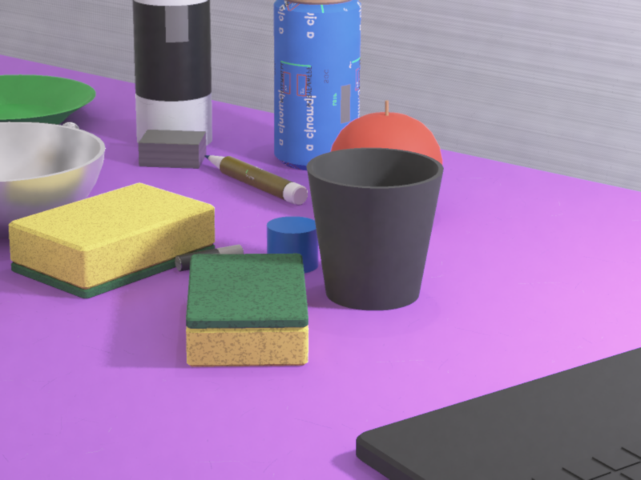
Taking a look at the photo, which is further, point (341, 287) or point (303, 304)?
point (341, 287)

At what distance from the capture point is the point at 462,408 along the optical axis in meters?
0.841

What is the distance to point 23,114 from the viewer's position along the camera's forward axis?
138.3 centimetres

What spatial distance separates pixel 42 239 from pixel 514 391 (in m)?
0.324

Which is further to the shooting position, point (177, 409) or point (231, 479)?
point (177, 409)

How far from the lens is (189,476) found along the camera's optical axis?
2.612 feet

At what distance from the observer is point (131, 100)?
1444mm

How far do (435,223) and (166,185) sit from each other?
0.208m

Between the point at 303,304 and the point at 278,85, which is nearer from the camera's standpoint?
the point at 303,304

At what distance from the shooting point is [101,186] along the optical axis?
3.988 feet

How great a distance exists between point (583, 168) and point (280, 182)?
16.80 inches

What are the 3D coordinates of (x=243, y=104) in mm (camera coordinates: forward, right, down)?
(1747, -81, -142)

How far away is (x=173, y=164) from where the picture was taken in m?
1.259

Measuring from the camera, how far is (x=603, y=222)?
1149 millimetres

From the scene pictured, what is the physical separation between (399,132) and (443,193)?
0.105m

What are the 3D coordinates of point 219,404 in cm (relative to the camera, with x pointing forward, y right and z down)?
(87.1, -5.3, 8.6)

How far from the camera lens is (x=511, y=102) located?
1544 millimetres
